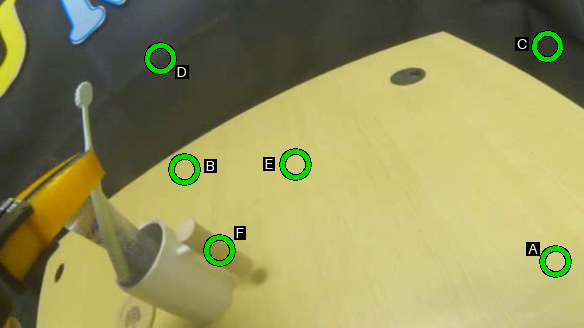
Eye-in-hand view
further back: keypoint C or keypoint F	keypoint C
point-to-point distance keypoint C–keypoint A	55 centimeters
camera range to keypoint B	58 centimeters
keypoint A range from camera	17 centimeters
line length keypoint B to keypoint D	26 centimeters
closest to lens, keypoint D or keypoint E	keypoint E
